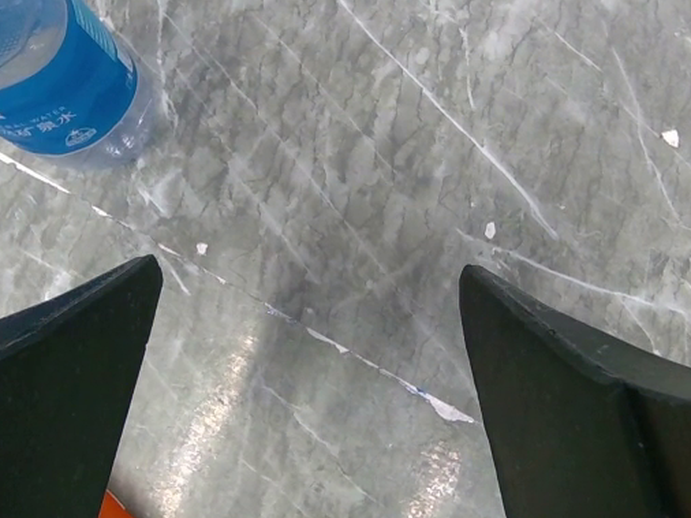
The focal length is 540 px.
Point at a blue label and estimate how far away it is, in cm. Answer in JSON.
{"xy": [59, 111], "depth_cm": 19.7}
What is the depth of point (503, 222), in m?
0.263
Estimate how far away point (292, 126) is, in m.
0.276
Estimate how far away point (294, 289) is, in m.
0.259
